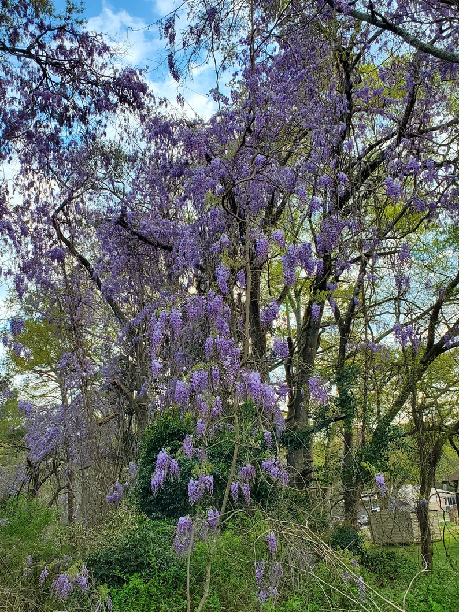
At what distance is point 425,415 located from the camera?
23.2 ft

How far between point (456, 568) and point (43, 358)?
31.6 ft

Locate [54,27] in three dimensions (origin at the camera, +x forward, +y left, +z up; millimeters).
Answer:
(6762, 2522, 4005)

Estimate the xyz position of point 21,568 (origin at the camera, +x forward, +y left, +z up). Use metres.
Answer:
(4.30, 1.90, -2.41)

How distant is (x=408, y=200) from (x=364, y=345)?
5.74ft

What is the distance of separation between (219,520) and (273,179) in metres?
3.67

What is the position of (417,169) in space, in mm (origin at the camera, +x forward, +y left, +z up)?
(5043, -2011, 1469)

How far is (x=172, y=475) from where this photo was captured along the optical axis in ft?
12.6

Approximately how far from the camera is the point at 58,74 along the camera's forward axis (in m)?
7.13

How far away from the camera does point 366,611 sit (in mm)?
2311

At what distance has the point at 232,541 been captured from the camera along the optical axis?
13.4 ft

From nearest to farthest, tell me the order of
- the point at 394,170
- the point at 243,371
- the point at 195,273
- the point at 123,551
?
the point at 243,371
the point at 123,551
the point at 394,170
the point at 195,273

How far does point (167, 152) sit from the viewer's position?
7812mm

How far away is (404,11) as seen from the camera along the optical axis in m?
4.95

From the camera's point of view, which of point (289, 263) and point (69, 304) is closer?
point (289, 263)

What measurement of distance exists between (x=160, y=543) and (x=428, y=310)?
174 inches

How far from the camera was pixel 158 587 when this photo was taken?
371 centimetres

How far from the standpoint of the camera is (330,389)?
625 centimetres

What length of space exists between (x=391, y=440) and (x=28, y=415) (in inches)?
230

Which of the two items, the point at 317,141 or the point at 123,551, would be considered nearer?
the point at 123,551

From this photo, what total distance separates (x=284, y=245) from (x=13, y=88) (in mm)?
5765

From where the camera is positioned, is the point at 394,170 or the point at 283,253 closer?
the point at 283,253

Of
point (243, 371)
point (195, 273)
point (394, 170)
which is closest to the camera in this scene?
point (243, 371)
